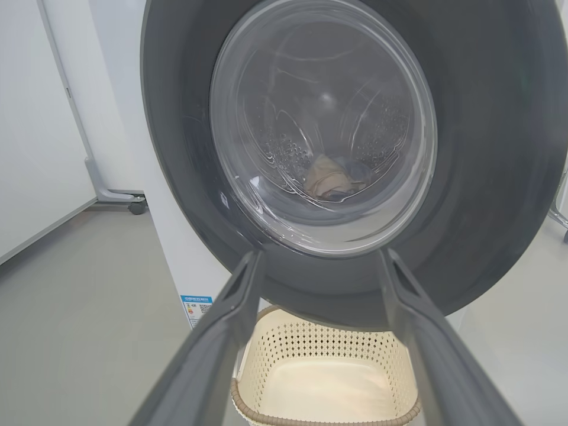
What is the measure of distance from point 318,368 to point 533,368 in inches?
20.33

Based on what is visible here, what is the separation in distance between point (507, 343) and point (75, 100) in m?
1.581

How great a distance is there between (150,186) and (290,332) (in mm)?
351

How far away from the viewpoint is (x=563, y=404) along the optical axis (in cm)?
50.4

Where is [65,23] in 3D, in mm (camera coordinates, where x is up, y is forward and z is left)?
(628, 1027, 722)

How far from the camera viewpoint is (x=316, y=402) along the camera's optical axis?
18.19 inches

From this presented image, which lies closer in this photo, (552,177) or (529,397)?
(552,177)

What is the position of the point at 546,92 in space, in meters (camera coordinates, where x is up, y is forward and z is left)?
(0.086, 0.183, -0.184)

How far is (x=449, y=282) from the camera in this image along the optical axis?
0.856ft

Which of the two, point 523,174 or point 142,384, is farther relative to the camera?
point 142,384

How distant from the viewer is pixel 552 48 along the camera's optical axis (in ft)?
0.567

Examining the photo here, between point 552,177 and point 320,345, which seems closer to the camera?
point 552,177

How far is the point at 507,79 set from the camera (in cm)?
19.7

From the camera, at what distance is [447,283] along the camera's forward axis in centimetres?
26.2

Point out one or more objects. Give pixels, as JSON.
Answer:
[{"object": "clothes", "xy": [331, 177]}]

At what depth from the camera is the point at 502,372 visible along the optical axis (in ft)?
1.837

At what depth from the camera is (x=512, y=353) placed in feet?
1.996

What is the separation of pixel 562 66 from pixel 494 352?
68.3 cm
